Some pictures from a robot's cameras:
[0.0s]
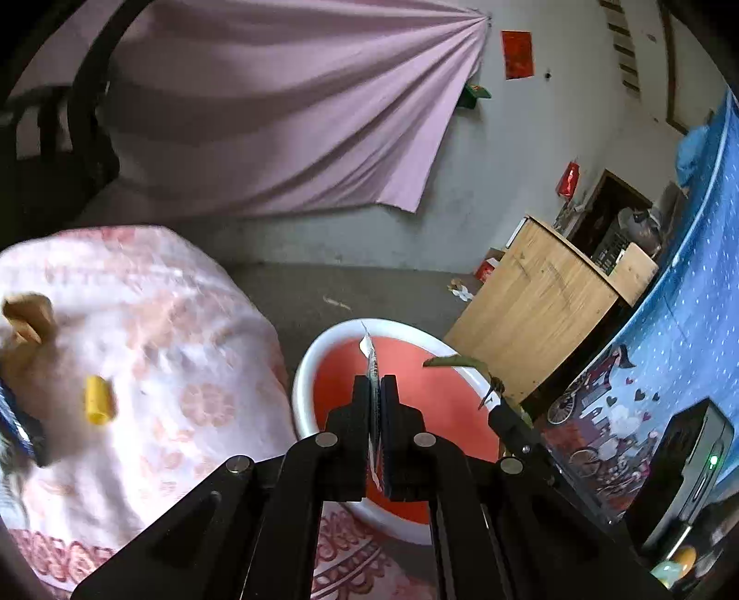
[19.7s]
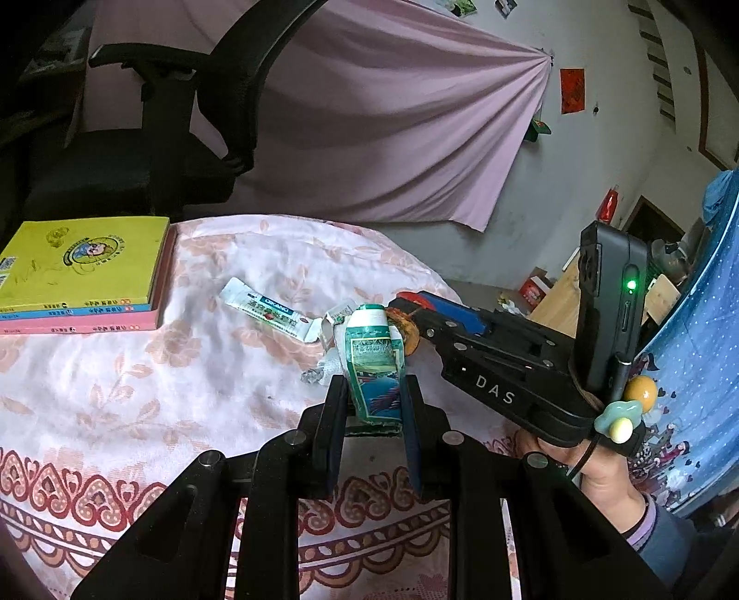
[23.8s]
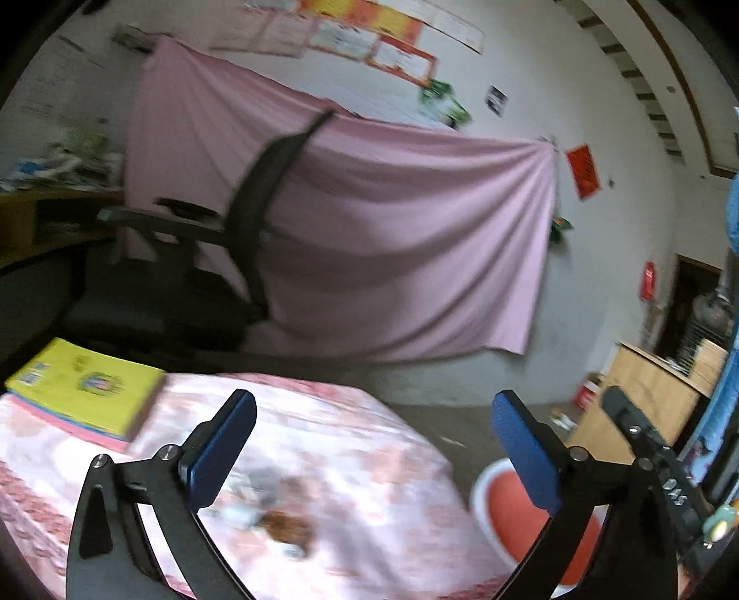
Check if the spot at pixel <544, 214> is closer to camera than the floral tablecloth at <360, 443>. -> No
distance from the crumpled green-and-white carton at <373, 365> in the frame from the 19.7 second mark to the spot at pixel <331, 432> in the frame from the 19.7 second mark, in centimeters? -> 4.8 cm
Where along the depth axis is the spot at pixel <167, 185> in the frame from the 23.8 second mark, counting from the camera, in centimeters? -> 70.1 cm
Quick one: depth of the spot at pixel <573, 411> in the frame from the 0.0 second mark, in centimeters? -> 52.3 cm
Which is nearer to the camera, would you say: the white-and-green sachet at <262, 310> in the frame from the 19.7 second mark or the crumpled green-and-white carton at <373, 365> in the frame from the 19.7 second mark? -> The crumpled green-and-white carton
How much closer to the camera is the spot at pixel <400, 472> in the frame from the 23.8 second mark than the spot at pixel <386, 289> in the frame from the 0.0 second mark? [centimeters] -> 123.0 cm
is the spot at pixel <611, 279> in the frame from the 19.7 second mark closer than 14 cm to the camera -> Yes
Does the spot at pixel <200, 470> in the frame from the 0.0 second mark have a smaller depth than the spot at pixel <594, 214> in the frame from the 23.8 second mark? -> Yes
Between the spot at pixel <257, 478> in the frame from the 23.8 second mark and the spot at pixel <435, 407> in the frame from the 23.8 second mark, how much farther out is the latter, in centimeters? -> 121.3 cm
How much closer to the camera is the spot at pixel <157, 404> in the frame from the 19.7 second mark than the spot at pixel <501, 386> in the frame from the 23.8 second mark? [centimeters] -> 141.4 cm
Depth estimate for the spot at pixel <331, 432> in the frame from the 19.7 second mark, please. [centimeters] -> 8.1 cm
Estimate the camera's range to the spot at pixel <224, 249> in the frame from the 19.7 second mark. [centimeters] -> 21.7 cm
